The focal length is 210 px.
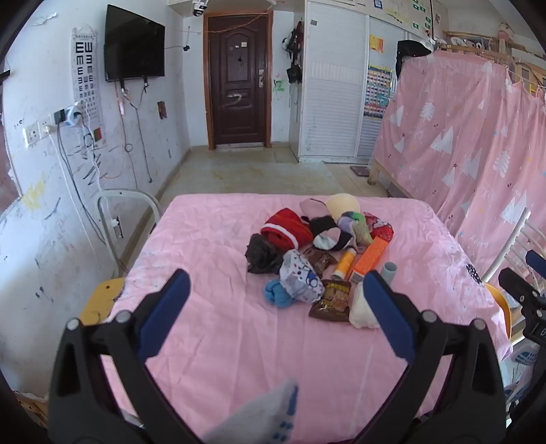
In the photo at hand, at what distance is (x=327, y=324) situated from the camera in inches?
8.14

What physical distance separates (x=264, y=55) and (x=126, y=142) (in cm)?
210.3

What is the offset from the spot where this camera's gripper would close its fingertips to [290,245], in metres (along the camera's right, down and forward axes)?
(0.019, 0.006, 0.154)

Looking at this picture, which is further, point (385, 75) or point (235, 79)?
point (235, 79)

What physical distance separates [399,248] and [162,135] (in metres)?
2.161

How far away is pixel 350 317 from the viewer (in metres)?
0.204

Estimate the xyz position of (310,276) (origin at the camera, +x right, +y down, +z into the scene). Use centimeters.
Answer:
(3.6, 6.4, 21.2)

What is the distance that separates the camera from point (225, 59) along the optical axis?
7.059 feet

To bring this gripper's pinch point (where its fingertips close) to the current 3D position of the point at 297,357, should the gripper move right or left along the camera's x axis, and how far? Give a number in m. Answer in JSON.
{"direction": "right", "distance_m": 0.022}

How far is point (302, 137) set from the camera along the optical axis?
2343 millimetres

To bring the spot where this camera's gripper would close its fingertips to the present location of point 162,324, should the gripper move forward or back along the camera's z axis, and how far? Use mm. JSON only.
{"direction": "back", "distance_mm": 61}

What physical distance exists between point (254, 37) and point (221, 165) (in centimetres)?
181.9

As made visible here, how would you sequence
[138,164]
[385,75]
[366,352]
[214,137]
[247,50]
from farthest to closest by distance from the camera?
[214,137], [247,50], [385,75], [138,164], [366,352]

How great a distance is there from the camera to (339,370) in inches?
6.31

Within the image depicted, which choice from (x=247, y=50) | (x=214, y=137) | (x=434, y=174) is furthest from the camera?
(x=214, y=137)

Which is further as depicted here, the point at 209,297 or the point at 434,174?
the point at 434,174

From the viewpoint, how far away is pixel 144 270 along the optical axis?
0.830 ft

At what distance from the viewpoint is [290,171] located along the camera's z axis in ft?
7.545

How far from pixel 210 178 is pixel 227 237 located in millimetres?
1964

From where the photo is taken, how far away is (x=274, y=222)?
0.308 metres

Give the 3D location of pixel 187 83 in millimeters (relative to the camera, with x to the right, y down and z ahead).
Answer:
(-1174, -1757, 2210)

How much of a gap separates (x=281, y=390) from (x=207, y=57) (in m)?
3.050

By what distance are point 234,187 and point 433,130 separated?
1.839m

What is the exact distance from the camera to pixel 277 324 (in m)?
0.207

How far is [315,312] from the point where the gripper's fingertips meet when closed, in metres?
0.119

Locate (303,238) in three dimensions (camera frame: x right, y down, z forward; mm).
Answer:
(40, 32, 299)

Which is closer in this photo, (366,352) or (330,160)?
(366,352)
